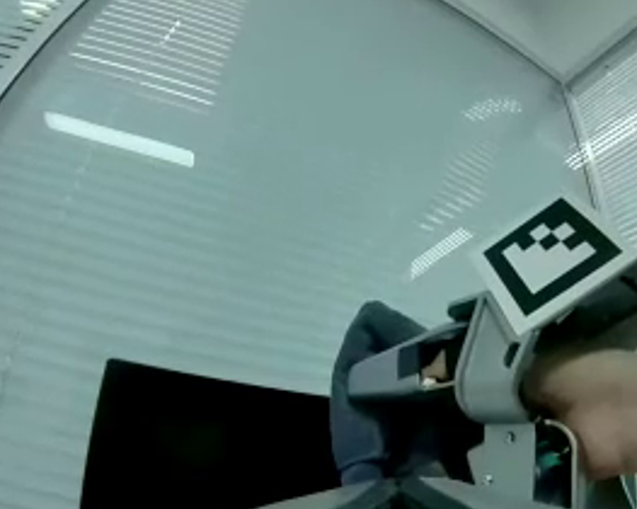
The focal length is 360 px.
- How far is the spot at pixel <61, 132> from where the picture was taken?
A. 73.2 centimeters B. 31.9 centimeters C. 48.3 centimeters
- C.
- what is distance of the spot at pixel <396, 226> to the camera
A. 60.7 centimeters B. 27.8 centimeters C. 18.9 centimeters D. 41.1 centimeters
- A.
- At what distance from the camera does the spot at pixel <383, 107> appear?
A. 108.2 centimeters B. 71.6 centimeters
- B.
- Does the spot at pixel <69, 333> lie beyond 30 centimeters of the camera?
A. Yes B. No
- A.
